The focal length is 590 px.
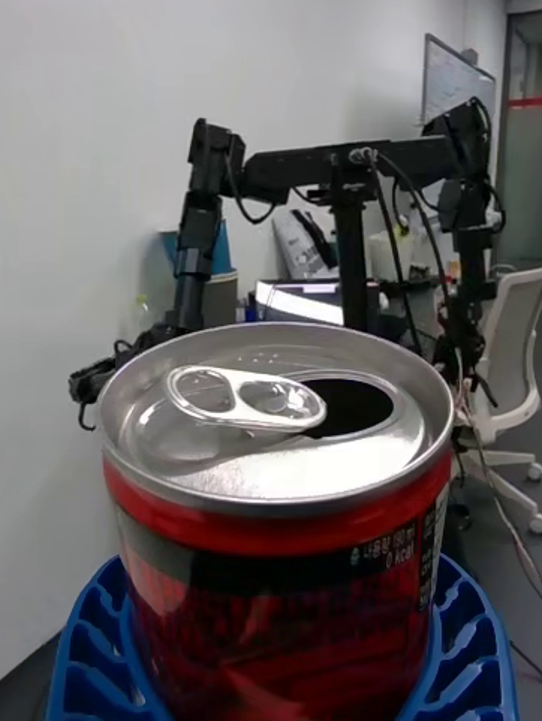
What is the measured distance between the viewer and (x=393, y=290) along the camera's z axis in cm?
241.1

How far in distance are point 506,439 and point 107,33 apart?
7.741 feet

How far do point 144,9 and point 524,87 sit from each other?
5.650 m

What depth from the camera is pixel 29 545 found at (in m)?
1.495

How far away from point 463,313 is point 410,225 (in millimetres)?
2306

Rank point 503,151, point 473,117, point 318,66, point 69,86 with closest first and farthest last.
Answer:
point 473,117
point 69,86
point 318,66
point 503,151

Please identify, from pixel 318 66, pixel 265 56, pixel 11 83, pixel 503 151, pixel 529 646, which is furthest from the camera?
pixel 503 151

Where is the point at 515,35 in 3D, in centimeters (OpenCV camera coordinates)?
(251.1, -334.3, 592.3)

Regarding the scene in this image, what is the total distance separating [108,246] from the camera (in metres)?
1.598

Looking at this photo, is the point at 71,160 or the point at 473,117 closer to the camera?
the point at 473,117

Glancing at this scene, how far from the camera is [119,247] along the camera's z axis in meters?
1.638

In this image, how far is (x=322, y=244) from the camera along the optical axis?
2410 mm

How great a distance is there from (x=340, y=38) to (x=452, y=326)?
7.932ft

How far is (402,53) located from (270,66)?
5.051 feet

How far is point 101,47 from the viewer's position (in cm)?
149.2

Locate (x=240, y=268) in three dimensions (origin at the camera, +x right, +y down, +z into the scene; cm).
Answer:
(-11.1, -33.6, 214.9)

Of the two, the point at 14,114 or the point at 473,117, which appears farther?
the point at 14,114

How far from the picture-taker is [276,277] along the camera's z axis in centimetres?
238.5

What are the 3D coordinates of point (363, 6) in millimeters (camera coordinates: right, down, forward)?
(448, -1724, 2824)

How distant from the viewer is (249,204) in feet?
7.057

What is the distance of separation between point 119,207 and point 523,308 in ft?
4.463

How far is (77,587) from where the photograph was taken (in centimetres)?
166.1

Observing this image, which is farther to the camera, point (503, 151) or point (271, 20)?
point (503, 151)
